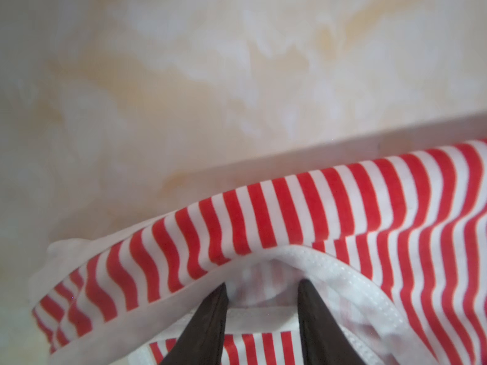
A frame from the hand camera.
Give the distance from the end effector fingertips to the striped cloth @ 439,221. Use cm. Answer: Distance from the claw tips to the striped cloth @ 439,221 is estimated at 8 cm.
